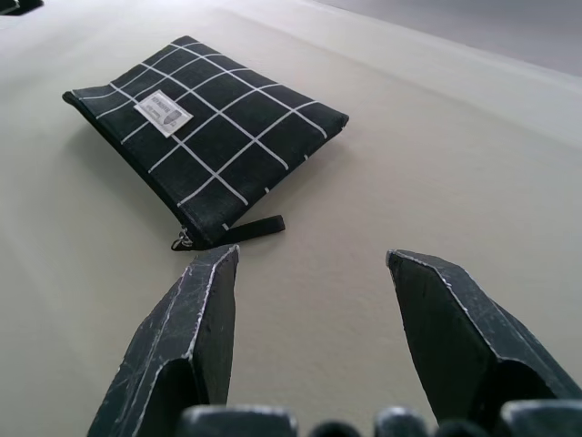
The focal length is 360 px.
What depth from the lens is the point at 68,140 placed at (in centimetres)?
31.2

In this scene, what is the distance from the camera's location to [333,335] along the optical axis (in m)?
0.171

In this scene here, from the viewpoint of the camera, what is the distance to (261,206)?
0.768ft

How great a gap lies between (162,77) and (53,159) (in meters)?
0.117

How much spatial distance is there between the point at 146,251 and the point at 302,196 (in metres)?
0.107

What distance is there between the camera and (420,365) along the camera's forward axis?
0.082m

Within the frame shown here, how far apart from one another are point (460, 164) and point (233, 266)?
177mm

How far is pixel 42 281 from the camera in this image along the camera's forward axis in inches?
9.05

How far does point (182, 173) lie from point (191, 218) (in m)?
0.038

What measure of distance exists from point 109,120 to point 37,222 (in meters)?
0.092

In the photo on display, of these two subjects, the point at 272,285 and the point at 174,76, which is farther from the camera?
the point at 174,76

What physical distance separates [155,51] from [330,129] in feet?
0.774

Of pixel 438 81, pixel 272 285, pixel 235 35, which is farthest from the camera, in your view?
pixel 235 35

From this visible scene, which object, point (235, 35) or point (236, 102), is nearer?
point (236, 102)

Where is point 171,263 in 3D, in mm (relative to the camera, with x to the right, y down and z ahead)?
(-72, 28, 223)

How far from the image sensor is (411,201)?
20.8 centimetres

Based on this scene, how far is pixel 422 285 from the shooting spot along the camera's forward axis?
0.082 meters

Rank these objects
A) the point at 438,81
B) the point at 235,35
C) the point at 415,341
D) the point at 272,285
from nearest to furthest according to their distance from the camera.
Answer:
the point at 415,341
the point at 272,285
the point at 438,81
the point at 235,35

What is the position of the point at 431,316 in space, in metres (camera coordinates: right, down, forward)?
(0.031, 0.021, 0.077)

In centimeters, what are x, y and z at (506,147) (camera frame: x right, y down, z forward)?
(13.5, -4.3, 21.7)

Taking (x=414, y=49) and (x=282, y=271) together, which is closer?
(x=282, y=271)

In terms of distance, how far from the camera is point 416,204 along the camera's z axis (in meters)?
0.206

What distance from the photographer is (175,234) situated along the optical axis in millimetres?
236
